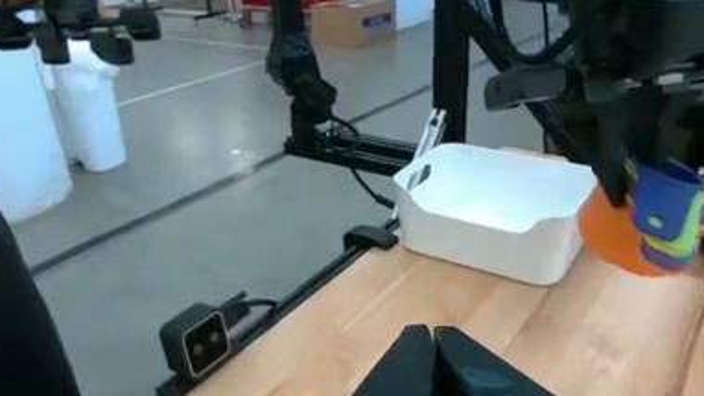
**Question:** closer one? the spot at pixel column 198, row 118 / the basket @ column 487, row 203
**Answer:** The basket @ column 487, row 203.

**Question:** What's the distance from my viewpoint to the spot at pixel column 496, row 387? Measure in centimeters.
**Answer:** 7.7 centimeters.

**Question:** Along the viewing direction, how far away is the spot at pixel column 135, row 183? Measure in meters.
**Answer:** 3.036 meters.

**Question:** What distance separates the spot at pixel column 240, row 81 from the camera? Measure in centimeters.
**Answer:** 468.3 centimeters.

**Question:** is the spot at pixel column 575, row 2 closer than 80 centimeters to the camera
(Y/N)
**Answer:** Y.

